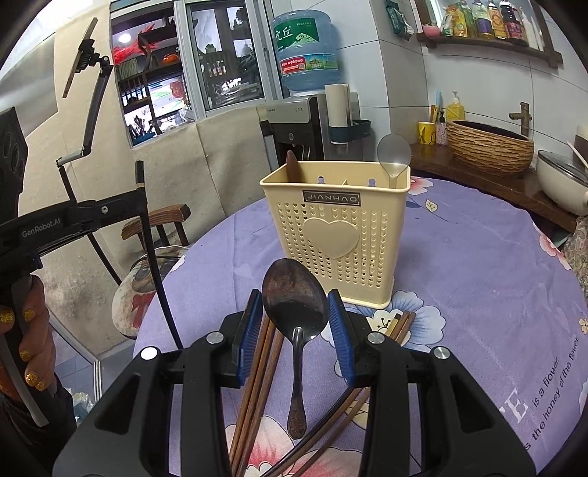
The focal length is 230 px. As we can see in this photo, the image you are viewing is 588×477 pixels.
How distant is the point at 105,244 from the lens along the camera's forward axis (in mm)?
763

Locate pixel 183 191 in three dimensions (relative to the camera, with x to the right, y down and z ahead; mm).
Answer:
(-493, -202, 912)

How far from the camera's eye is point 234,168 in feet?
3.308

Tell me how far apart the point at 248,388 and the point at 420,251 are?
0.997 ft

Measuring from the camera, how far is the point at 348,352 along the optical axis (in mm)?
71

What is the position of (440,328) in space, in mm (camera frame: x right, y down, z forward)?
(167, 104, 202)

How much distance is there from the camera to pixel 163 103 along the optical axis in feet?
2.695

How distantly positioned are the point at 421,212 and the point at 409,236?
0.094 meters

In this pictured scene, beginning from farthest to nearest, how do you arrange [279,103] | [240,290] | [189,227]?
[189,227] > [279,103] > [240,290]

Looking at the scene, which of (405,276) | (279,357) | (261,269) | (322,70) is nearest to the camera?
(279,357)

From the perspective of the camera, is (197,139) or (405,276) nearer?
(405,276)

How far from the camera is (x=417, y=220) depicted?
38.2 cm

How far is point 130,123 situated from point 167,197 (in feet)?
1.451

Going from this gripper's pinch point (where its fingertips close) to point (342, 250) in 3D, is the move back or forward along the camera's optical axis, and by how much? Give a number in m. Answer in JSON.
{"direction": "forward", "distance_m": 0.093}

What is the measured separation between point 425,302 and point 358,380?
22.8 cm

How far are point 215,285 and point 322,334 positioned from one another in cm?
18.5

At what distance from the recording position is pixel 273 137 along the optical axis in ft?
3.354

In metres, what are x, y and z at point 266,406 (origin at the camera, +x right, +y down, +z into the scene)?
(-0.026, 0.165, 0.173)

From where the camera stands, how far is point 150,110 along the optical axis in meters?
0.798

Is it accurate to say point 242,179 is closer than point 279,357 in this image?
No

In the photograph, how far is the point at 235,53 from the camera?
2.723 ft

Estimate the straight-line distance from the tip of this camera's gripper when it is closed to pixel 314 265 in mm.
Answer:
132

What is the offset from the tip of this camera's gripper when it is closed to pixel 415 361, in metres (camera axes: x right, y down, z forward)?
(0.042, 0.008, -0.066)

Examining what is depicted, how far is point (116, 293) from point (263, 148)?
90.1 cm

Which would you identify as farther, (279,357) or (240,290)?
(240,290)

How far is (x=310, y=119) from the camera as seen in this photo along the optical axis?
754 mm

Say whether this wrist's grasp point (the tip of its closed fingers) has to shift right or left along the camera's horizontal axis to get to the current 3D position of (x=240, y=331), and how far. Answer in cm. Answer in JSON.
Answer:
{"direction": "left", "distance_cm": 2.1}
